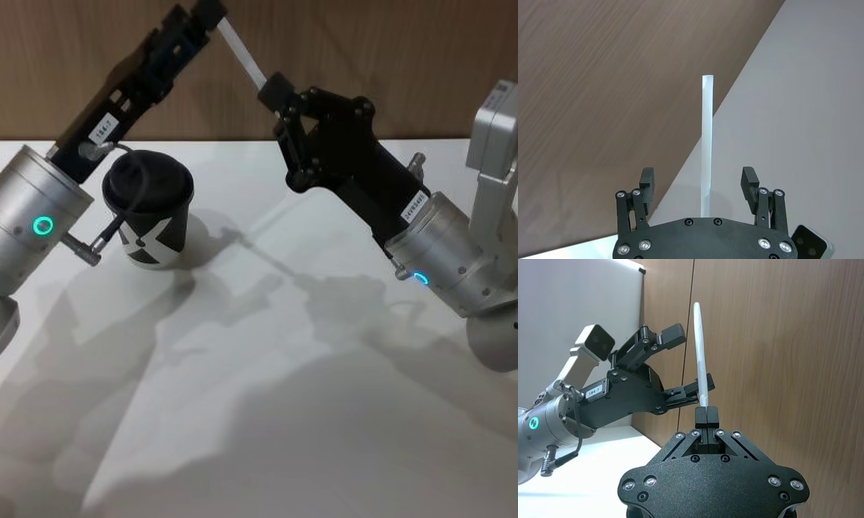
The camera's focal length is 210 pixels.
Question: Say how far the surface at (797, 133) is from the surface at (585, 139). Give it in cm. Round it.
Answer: 64

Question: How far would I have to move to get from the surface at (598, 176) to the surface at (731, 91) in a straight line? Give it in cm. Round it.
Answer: 59

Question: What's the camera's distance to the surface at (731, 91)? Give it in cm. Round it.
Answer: 85

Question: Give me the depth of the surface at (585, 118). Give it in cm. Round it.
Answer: 36

